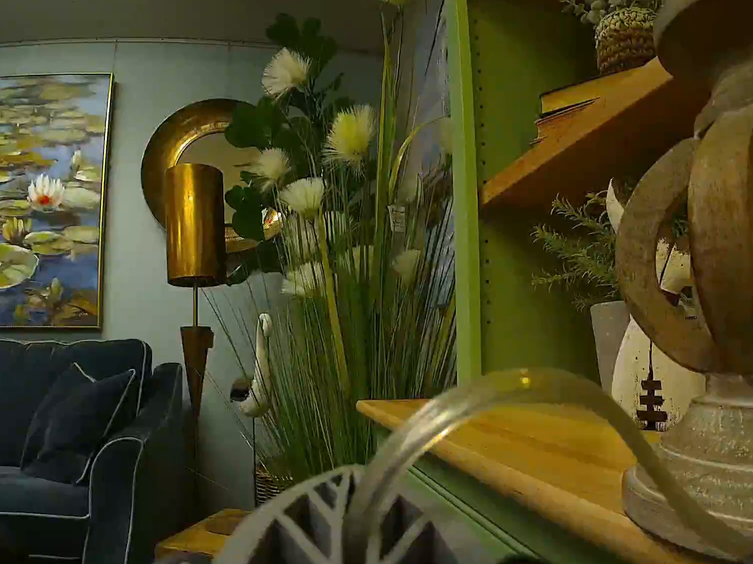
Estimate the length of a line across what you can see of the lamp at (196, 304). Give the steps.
Physical span ≈ 89.0 cm
Opposite edges: (192, 164), (200, 405)
Apparent span = √((200 - 192)² + (405 - 164)²) = 241 px
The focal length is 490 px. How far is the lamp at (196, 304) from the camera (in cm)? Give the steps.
Distance = focal length · physical span / apparent span = 490 · 89.0 / 241 = 181.0 cm
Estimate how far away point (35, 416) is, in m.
1.536
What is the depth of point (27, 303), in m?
2.023
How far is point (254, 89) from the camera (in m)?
2.313
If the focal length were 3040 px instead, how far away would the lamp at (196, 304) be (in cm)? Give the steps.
Distance = focal length · physical span / apparent span = 3040 · 89.0 / 241 = 1122.7 cm
